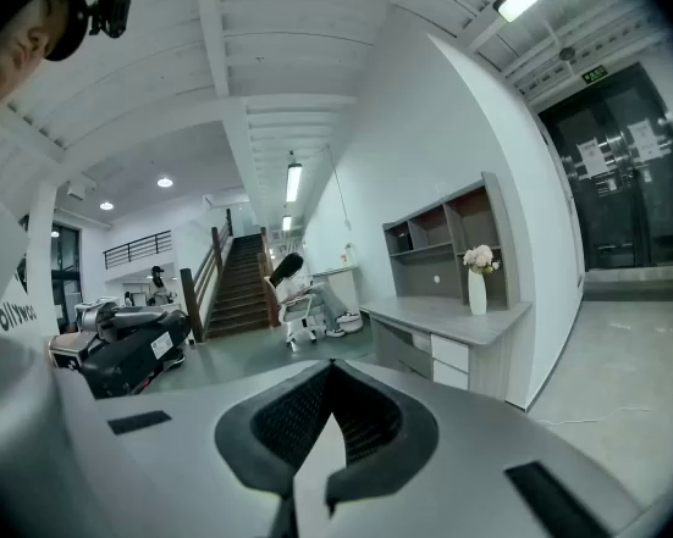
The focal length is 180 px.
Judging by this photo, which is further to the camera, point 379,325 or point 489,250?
point 379,325

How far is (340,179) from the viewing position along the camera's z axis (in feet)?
7.547

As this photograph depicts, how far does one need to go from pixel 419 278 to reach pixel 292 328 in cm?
156.0

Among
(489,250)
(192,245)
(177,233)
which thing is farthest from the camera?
(192,245)

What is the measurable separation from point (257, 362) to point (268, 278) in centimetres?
87.2

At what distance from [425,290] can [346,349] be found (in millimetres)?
889

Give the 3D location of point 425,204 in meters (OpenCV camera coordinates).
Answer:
(0.587, -0.427, 1.112)

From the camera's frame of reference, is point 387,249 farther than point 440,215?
Yes

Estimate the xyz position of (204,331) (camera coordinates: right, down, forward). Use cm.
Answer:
(-224.8, 106.2, 268.2)

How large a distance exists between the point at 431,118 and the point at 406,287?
119.4 centimetres

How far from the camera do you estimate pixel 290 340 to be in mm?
1944

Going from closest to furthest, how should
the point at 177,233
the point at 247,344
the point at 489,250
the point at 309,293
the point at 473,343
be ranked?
1. the point at 473,343
2. the point at 489,250
3. the point at 309,293
4. the point at 247,344
5. the point at 177,233

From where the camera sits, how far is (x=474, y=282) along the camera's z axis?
662 millimetres

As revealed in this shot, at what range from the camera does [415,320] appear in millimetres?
821

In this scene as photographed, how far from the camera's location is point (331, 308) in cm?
194.1

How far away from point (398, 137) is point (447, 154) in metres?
0.476

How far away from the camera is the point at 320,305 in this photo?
2.000 m

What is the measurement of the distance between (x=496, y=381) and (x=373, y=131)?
1.948m

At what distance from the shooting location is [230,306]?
10.551 ft

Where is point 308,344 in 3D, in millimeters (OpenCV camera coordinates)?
(-307, 828, 1925)

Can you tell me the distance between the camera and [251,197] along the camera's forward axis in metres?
2.983

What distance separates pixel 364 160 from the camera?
65.29 inches

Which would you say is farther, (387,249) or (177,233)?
(177,233)
